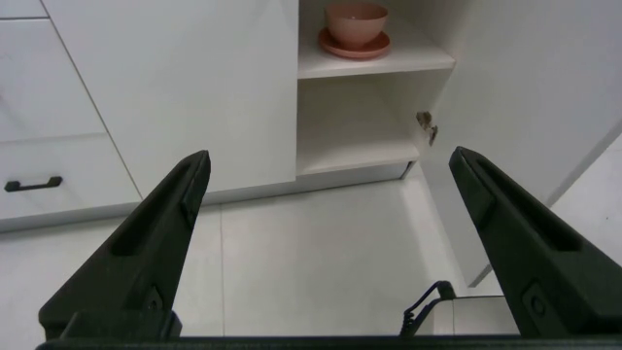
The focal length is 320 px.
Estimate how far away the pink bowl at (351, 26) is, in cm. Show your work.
Physical span ≈ 11.6 cm
Edge pixels: (327, 26), (383, 26)
Span in the image = 383 − 327 = 56 px
Distance = focal length × physical span / span in the image = 320 × 11.6 / 56 = 66.3 cm
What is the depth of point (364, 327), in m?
0.65
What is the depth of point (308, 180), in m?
0.85
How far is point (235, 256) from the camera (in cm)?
73.9
